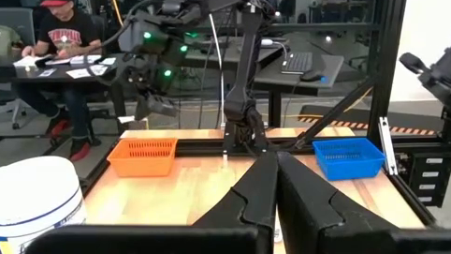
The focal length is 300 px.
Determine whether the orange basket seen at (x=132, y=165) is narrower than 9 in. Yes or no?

Yes.

